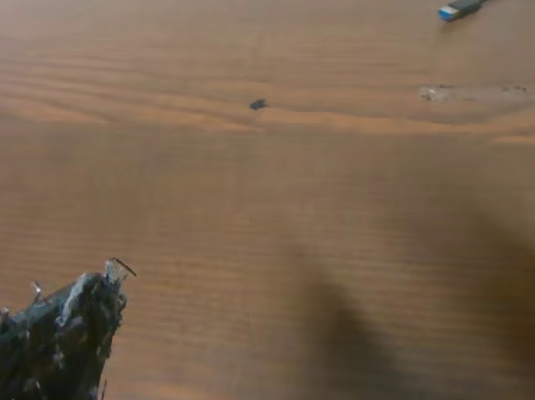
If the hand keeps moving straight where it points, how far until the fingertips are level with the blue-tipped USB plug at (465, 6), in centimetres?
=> approx. 32.0 cm
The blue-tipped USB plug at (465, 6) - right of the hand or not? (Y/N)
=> Y
